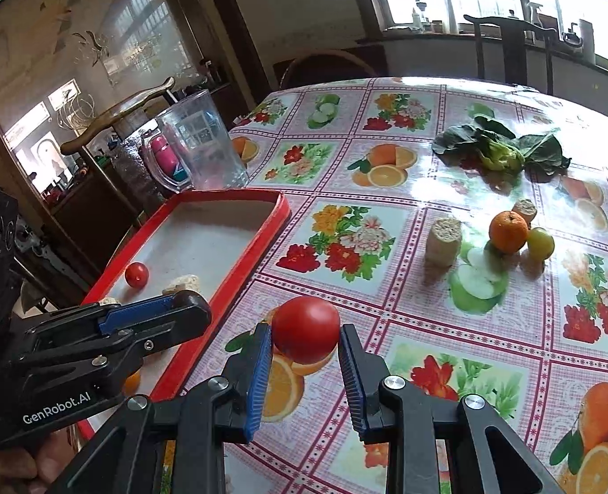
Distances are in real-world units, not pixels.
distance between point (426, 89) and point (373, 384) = 44 cm
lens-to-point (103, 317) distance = 13 cm
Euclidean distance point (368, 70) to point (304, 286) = 159 cm
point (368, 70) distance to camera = 133 cm
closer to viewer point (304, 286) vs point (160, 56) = Point (304, 286)
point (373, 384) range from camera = 8 cm
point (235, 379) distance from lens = 8 cm
